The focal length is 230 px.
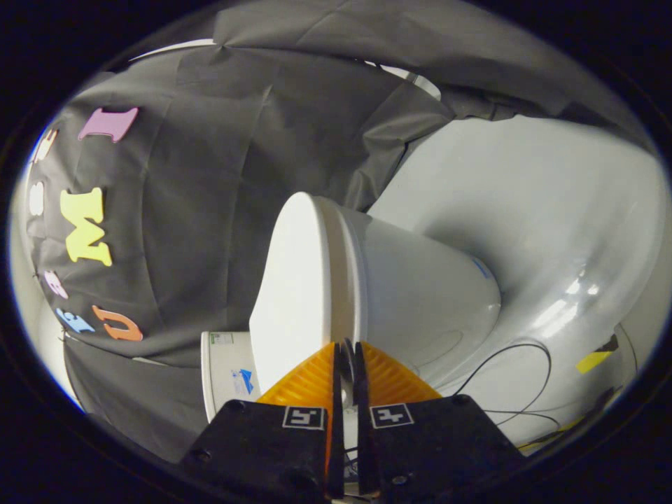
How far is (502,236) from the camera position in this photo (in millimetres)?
379

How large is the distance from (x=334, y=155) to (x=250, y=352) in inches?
33.92

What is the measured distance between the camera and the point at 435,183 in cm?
61.0

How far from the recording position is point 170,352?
1.10 m

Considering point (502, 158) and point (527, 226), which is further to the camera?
point (502, 158)

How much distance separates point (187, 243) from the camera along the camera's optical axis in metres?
0.85

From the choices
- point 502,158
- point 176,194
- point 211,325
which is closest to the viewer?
point 502,158

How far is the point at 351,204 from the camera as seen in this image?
1.03 m

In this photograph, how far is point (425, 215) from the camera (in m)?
0.63

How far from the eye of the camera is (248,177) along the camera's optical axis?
0.81 metres

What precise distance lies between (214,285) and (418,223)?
1003 millimetres

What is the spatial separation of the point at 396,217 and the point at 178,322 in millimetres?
1346

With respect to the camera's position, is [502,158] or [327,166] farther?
[327,166]

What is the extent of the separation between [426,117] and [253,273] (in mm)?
1093

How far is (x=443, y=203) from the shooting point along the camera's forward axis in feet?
1.86

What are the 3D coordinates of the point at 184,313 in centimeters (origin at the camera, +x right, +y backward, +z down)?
(-88.0, -103.3, 40.1)

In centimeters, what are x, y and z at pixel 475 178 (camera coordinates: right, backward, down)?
(35.3, -46.6, -21.8)
